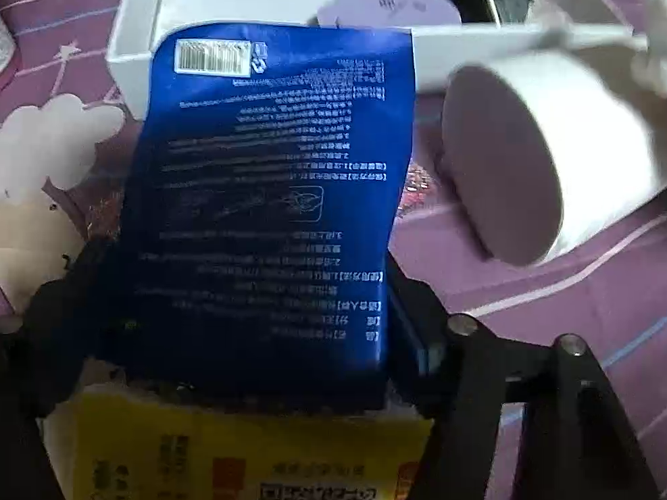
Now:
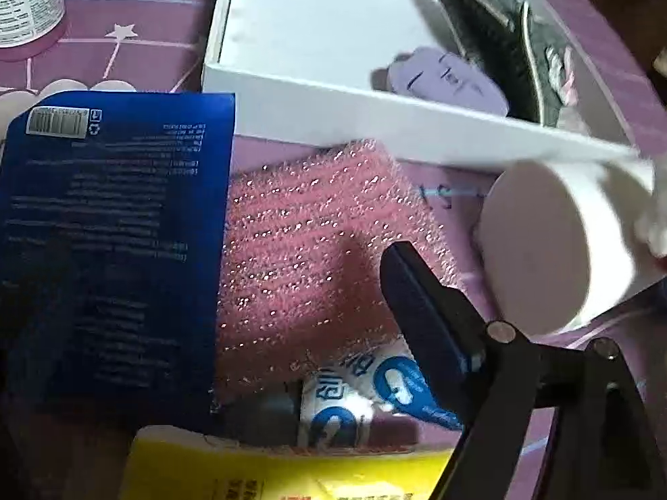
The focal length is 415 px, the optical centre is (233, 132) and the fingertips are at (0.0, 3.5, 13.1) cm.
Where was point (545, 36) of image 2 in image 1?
out of view
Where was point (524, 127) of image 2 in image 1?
[476, 31]
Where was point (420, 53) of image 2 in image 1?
out of view
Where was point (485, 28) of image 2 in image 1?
out of view
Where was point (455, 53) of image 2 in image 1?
out of view
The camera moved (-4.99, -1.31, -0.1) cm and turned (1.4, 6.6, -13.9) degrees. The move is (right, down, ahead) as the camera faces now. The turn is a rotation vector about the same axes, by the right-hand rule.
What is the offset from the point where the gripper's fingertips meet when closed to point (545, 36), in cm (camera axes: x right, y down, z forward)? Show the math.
Same point in image 1: out of view, so can't triangulate
Estimated depth ≈ 20.6 cm
Right of the camera ≈ 20.0 cm
Down from the camera ≈ -6.2 cm
Offset = (right, down, depth) − fingertips = (20.0, -6.2, 20.6) − (0.0, 3.5, 13.1) = (20.0, -9.7, 7.5) cm
Between the fingers? no
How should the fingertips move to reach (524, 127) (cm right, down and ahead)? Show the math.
Same point in image 1: (476, 31)
Lens distortion: too large to triangulate
Estimated depth ≈ 15.8 cm
Right of the camera ≈ 13.5 cm
Down from the camera ≈ -0.2 cm
Offset = (right, down, depth) − fingertips = (13.5, -0.2, 15.8) − (0.0, 3.5, 13.1) = (13.5, -3.7, 2.7) cm
Between the fingers? no
